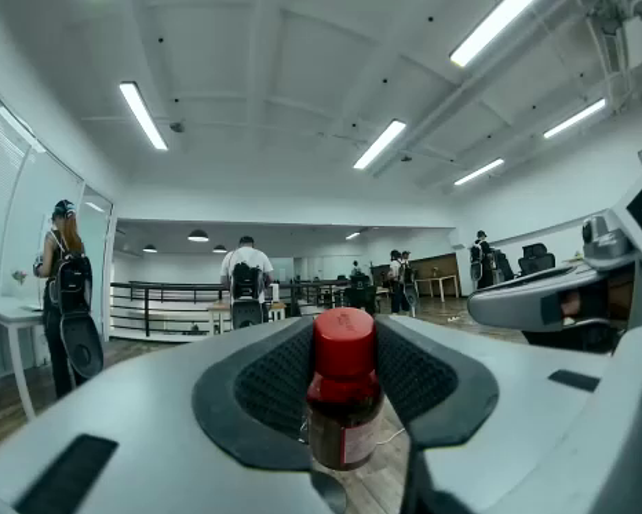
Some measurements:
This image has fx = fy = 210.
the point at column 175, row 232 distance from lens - 5.41m
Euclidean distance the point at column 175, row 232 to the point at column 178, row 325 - 2.67m
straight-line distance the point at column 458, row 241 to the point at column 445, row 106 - 4.13m
